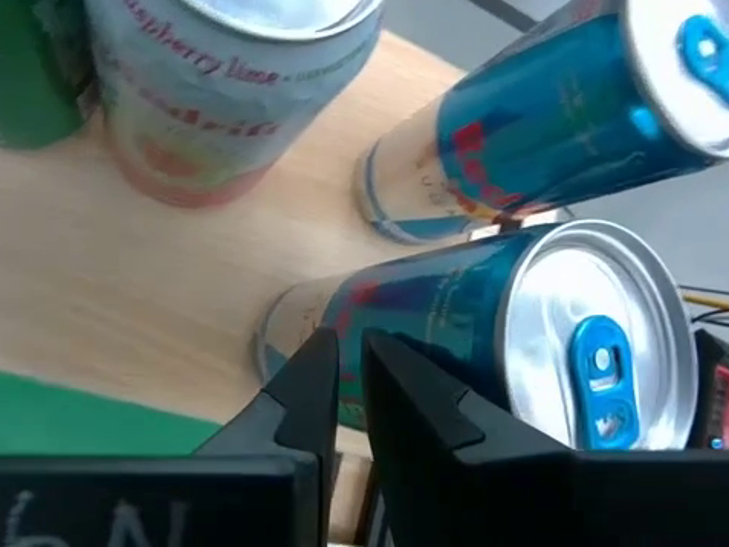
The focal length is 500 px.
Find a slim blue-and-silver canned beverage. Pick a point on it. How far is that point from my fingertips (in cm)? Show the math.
Where the fingertips would meet: pixel (360, 353), depth: about 10.9 cm
Slim blue-and-silver canned beverage: pixel (540, 307), depth: about 9.8 cm
Ahead = object depth - fingertip depth = 9.8 - 10.9 = -1.1 cm
Right of the fingertips: about 3.5 cm
Down from the fingertips: about -1.1 cm
Distance = sqrt(ahead^2 + right^2 + down^2) = sqrt((-1.1)^2 + 3.5^2 + (-1.1)^2) = 3.8 cm
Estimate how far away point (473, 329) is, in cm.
9.5
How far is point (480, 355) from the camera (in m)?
0.09
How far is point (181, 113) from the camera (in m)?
0.11
